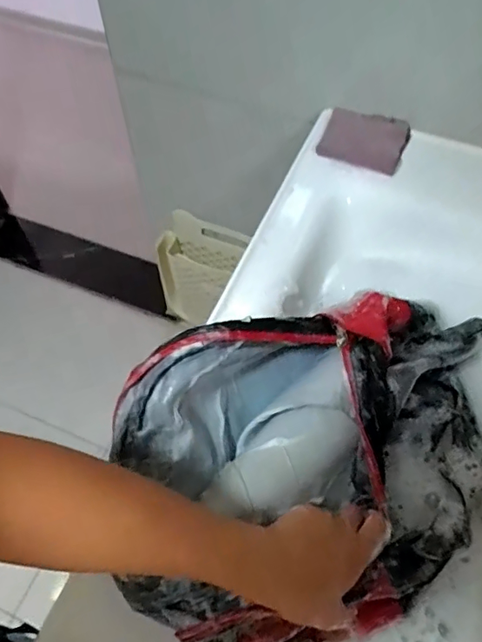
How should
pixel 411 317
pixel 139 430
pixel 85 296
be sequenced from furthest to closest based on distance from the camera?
1. pixel 85 296
2. pixel 411 317
3. pixel 139 430

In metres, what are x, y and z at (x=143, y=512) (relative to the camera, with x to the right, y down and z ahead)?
(-0.062, 0.122, 0.325)

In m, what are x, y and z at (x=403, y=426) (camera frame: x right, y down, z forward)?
(0.178, 0.115, 0.556)

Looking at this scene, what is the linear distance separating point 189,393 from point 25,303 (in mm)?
1309

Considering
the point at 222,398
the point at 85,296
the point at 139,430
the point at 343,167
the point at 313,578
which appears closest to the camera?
the point at 313,578

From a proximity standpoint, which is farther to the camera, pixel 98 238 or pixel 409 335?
pixel 98 238

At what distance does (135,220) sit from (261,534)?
1271 mm

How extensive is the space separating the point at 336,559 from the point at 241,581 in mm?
87

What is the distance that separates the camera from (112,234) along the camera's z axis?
1579mm

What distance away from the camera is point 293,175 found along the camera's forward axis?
711 millimetres

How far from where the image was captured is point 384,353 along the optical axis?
1.649 feet

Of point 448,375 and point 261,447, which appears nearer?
point 261,447

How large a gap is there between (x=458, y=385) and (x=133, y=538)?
0.413 meters

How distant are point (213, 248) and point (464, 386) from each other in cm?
72.7

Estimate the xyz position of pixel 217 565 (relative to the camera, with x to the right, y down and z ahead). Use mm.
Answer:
(-17, 174, 359)

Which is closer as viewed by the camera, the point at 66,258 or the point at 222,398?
the point at 222,398

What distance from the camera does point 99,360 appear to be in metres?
1.632

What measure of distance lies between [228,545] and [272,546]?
0.041 m

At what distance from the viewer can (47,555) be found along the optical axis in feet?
0.982

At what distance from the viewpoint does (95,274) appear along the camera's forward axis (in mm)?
1702

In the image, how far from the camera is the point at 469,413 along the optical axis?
560 millimetres

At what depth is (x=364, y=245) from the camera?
0.705m

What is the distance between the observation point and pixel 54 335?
1.606m
